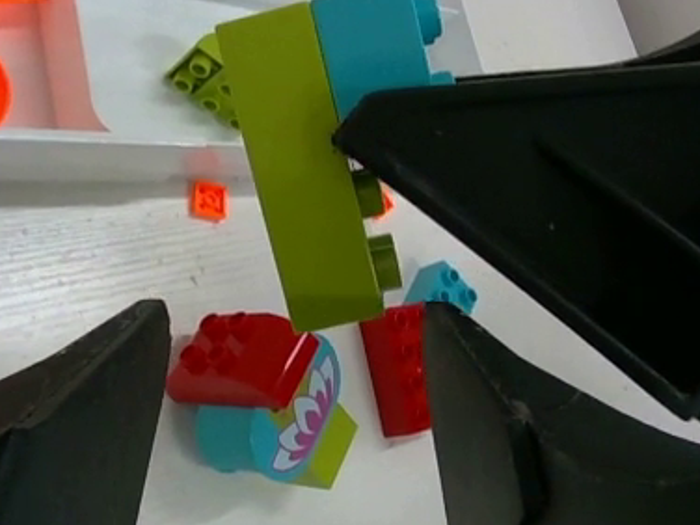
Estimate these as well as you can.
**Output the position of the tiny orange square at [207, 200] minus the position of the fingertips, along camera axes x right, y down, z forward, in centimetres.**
-5.3, -3.4, 18.9

